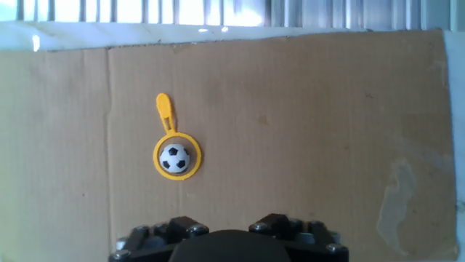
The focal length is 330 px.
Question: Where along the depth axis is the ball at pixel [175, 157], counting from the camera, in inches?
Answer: roughly 15.1 in

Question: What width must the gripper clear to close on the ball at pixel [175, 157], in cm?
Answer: roughly 3.5 cm

